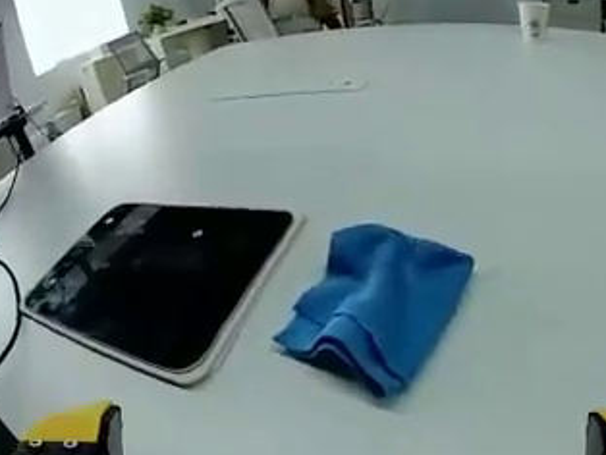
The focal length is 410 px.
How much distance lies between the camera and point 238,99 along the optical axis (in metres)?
0.67

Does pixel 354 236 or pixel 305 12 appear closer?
pixel 354 236

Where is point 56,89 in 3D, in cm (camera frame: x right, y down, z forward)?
(-298.8, -165.0, 403.7)

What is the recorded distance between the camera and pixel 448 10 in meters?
0.98

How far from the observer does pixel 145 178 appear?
1.554ft

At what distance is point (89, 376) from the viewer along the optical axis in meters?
0.23

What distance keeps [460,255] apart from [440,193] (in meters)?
0.10

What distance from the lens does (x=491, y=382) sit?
170 mm

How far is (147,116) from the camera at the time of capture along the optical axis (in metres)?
0.75

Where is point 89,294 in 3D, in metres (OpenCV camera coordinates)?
(-0.173, 0.053, 0.293)

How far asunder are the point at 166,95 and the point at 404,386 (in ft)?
2.88

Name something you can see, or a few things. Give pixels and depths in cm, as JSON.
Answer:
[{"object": "blue cloth", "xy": [377, 303], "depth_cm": 20.0}]

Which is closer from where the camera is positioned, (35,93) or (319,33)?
(319,33)

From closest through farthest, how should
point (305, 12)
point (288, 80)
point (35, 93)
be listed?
point (288, 80)
point (305, 12)
point (35, 93)

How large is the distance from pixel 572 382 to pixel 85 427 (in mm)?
202

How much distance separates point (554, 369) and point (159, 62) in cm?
359.5

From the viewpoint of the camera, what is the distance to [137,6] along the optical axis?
4.58 m

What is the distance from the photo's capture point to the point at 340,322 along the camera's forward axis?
0.627ft
